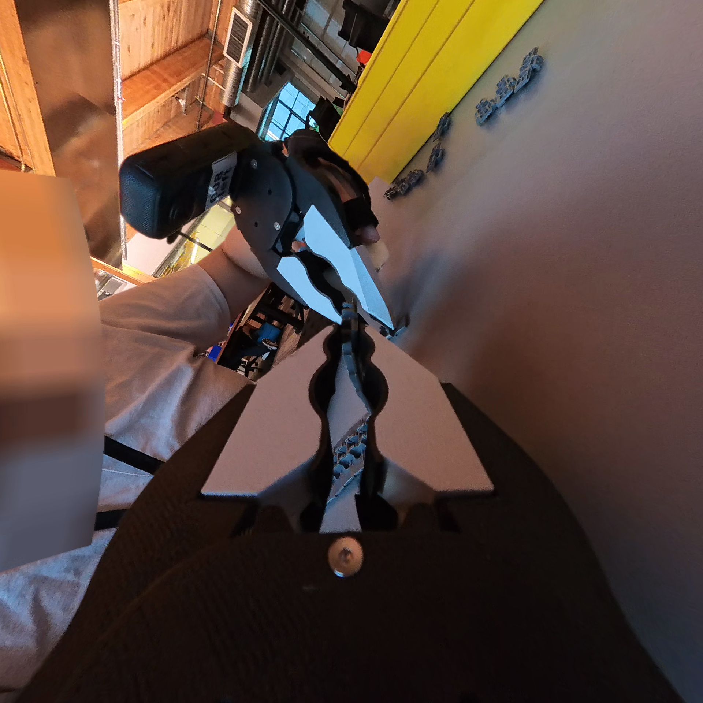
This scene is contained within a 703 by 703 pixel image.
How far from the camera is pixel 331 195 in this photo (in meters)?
0.191

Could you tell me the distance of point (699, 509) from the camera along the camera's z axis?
0.225 feet

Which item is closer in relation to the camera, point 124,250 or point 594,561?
point 594,561

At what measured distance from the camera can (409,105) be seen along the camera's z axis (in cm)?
34.0

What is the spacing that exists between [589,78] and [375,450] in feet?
0.789

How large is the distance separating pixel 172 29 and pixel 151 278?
3.509 meters

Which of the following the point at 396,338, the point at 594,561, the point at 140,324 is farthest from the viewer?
the point at 140,324

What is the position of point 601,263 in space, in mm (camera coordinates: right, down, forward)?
(97, -34, 114)

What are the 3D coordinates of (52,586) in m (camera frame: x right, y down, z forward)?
(-0.259, 0.204, 0.255)

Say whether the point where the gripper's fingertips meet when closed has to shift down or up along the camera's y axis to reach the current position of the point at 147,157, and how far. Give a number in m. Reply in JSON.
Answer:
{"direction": "up", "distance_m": 0.089}

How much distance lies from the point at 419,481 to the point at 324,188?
186mm

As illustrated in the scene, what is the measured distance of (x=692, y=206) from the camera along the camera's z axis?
97mm

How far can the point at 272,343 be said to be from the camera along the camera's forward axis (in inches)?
150.06

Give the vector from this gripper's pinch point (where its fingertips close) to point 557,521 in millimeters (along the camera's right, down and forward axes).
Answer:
(43, 47, -94)

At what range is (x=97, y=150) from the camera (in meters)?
3.252

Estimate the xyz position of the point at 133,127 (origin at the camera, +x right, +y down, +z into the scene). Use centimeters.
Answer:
(-315.8, -323.7, 427.1)

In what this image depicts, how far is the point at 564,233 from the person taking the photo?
5.33 inches

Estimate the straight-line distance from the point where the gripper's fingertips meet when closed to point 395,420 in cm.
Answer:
8.0

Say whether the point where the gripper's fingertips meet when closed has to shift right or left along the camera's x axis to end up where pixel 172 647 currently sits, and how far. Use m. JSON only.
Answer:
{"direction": "left", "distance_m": 0.023}

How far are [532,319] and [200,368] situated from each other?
0.391 metres

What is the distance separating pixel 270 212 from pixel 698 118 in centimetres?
21.7

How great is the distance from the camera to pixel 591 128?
15.0 cm

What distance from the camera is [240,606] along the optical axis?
0.045m

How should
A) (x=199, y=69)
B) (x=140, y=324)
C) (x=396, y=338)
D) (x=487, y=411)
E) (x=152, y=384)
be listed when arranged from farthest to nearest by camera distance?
1. (x=199, y=69)
2. (x=140, y=324)
3. (x=152, y=384)
4. (x=396, y=338)
5. (x=487, y=411)

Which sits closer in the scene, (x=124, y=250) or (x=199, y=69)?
(x=124, y=250)

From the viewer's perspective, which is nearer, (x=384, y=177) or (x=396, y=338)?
(x=396, y=338)

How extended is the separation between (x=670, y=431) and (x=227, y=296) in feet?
1.527
